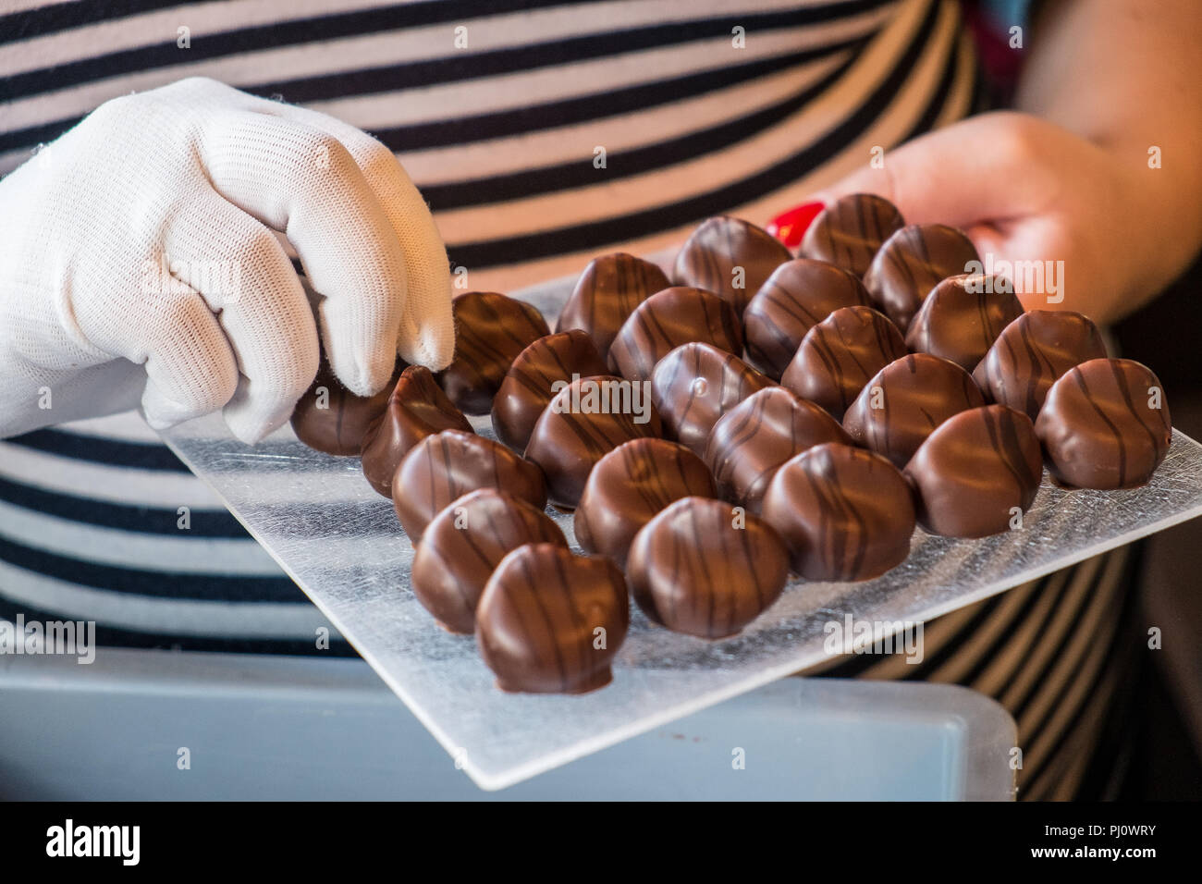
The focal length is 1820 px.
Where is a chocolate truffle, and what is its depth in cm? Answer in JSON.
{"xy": [552, 620], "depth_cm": 33.8}
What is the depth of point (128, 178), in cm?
38.7
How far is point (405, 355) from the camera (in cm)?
41.3
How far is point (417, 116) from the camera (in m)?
0.494
